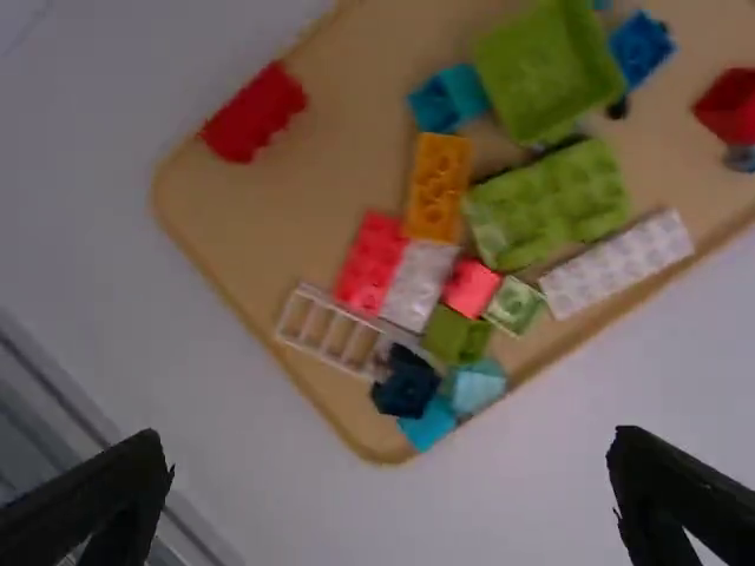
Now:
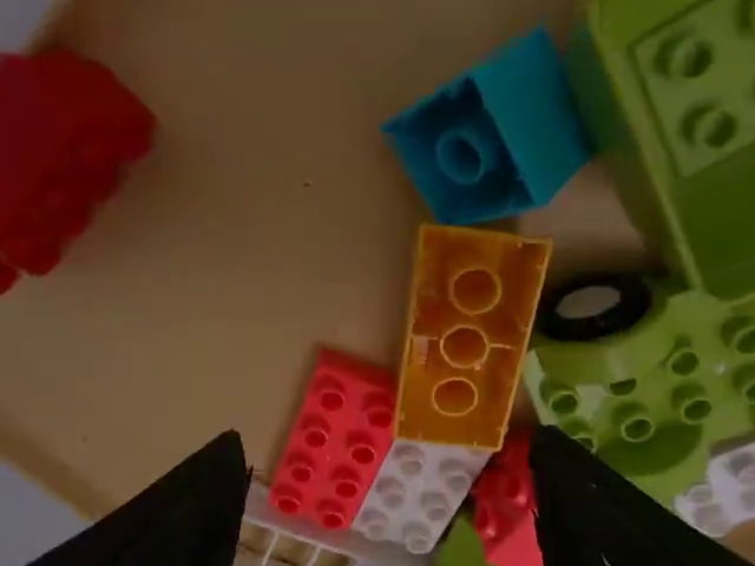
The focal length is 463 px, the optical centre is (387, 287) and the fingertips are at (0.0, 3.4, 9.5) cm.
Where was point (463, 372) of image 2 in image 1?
[438, 203]
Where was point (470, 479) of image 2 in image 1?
[442, 279]
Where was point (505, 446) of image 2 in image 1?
[459, 258]
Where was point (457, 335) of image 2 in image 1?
[435, 185]
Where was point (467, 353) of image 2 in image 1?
[440, 194]
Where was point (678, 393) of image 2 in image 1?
[532, 215]
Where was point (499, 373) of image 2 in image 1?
[453, 205]
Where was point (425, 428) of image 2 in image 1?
[420, 233]
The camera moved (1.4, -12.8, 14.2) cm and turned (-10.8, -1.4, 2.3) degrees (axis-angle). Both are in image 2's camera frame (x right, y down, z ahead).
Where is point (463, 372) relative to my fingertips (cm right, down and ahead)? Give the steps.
Match in image 1: (438, 203)
Lens distortion: small
With the camera's turn undone = (438, 203) rotated by (10.8, 1.4, -2.3) degrees = (447, 106)
Disparity in y = 106 - 372 = -266 px
Pixels from centre = 106 - 287 = -181 px
Depth = (focal length * move down - pixels from centre * move ahead) / disparity = (463 * (-12.8) - (-181) * 14.2) / (-266) = (-5926.4 - (-2570.2)) / (-266) = -3356.2 / (-266) = 12.6 cm
Right of the camera = (x - centre x) * depth / focal length = (463 - 387) * 12.6 / 463 = 2.1 cm
Down from the camera = (y - centre y) * depth / focal length = (372 - 287) * 12.6 / 463 = 2.3 cm
Offset = (right, down, depth) - fingertips = (2.1, 2.3, 12.6) - (0.0, 3.4, 9.5) = (2.1, -1.1, 3.1) cm
Would closing now pinch that exact spot? no
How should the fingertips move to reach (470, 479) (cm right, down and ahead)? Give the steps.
Match in image 1: (442, 279)
Lens distortion: small
With the camera's turn undone = (442, 279) rotated by (10.8, 1.4, -2.3) degrees = (453, 188)
Disparity in y = 188 - 479 = -291 px
Pixels from centre = 188 - 287 = -99 px
Depth = (focal length * move down - pixels from centre * move ahead) / disparity = (463 * (-12.8) - (-99) * 14.2) / (-291) = (-5926.4 - (-1405.8)) / (-291) = -4520.6 / (-291) = 15.5 cm
Right of the camera = (x - centre x) * depth / focal length = (470 - 387) * 15.5 / 463 = 2.8 cm
Down from the camera = (y - centre y) * depth / focal length = (479 - 287) * 15.5 / 463 = 6.4 cm
Offset = (right, down, depth) - fingertips = (2.8, 6.4, 15.5) - (0.0, 3.4, 9.5) = (2.8, 3.0, 6.0) cm
Would closing now pinch that exact spot? no
